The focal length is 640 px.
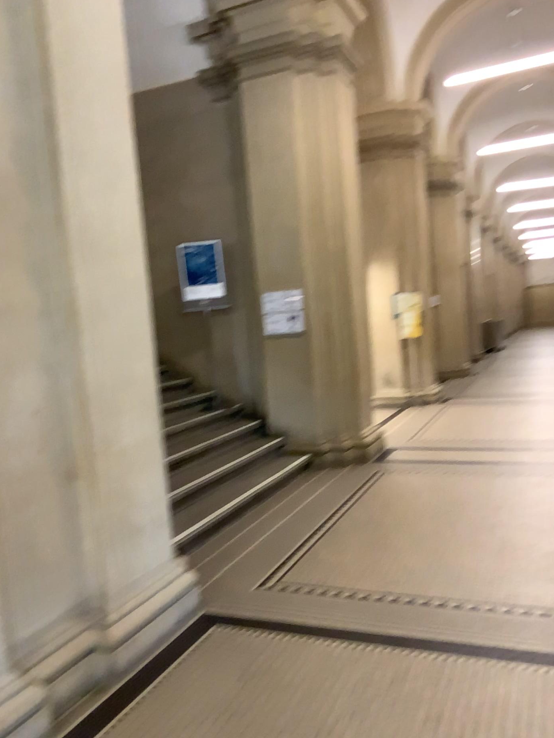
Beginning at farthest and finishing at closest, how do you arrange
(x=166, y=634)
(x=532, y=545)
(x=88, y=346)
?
(x=532, y=545) > (x=166, y=634) > (x=88, y=346)

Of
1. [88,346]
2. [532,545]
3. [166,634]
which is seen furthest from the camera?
[532,545]

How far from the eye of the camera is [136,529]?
3.08 metres

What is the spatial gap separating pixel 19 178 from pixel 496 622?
289cm

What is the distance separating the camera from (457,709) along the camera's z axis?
7.75 ft

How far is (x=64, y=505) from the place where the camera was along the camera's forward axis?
2.76 meters

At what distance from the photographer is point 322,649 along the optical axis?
2.89m

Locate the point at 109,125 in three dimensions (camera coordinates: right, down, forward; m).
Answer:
(-0.79, -1.15, 3.02)

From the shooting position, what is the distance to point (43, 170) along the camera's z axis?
2.68 metres

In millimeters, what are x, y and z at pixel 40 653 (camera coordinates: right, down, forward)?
(-939, 1129, 2529)

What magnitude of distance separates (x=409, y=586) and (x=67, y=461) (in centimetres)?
195

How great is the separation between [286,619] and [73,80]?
2.74m

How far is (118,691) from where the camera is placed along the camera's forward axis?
2.68 meters

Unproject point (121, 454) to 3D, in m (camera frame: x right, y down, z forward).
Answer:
(-0.73, 0.41, 3.01)

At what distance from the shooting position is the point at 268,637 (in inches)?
120

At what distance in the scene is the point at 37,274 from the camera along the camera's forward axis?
266 centimetres

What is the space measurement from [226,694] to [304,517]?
2.21 m

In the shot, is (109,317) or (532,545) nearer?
(109,317)

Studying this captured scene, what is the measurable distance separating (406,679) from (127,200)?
2.50m

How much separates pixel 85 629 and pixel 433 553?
6.97ft

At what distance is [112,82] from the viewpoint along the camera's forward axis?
119 inches

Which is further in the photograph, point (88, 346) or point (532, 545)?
point (532, 545)
